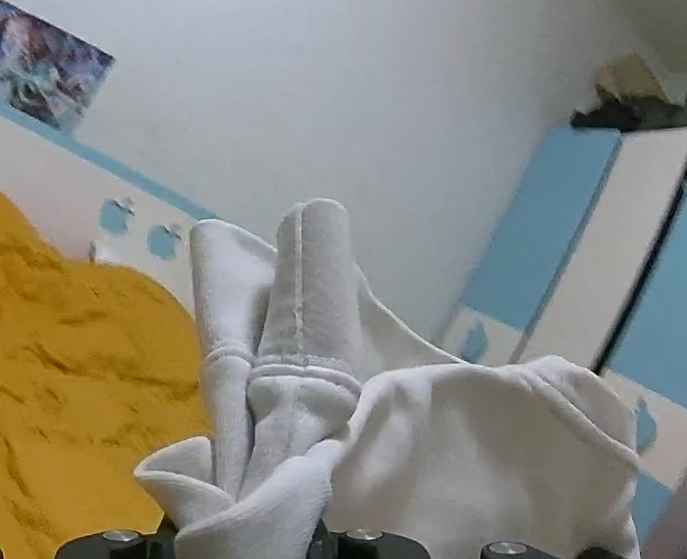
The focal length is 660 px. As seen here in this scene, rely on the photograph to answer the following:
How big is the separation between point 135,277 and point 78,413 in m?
0.747

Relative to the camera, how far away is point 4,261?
136.2 centimetres

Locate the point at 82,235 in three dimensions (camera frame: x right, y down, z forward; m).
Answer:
(-0.773, -0.143, 1.866)

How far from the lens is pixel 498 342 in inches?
91.57

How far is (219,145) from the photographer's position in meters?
2.082

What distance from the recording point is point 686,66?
107.33 inches

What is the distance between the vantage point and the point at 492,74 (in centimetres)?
248.4

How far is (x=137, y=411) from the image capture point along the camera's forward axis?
3.896ft

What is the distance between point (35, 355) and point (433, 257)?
64.94 inches

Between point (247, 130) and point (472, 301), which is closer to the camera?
point (247, 130)

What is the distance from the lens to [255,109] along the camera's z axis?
6.930ft

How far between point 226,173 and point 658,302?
140.8 cm

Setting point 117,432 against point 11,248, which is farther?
point 11,248

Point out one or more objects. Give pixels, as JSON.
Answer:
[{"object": "small white garment", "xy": [466, 450]}]

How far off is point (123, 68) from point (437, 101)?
113.8cm

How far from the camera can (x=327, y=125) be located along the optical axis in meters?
2.234

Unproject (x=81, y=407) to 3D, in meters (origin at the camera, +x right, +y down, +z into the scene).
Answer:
(-0.433, 0.209, 1.019)

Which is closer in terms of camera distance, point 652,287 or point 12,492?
point 12,492
